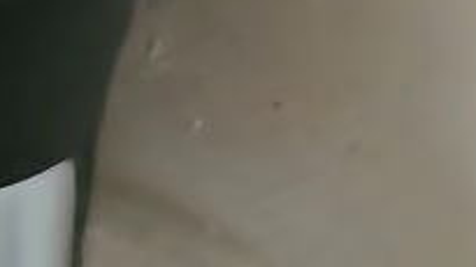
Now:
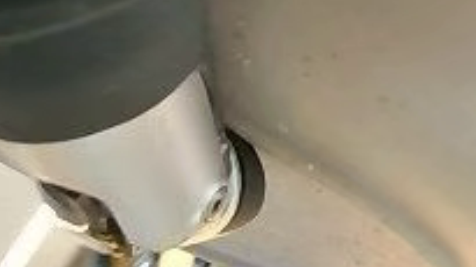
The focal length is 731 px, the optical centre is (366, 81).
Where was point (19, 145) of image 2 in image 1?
on the gripper
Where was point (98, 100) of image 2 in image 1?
on the gripper
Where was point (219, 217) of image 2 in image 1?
on the gripper
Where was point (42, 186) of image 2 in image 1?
on the gripper
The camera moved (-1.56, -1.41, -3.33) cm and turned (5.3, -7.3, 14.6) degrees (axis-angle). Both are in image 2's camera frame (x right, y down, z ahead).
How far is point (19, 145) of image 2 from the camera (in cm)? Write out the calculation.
In image 1: it moves with the camera, so can't triangulate
Estimated depth ~ 7.5 cm
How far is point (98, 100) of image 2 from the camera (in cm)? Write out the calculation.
In image 1: it moves with the camera, so can't triangulate
Estimated depth ~ 7.0 cm
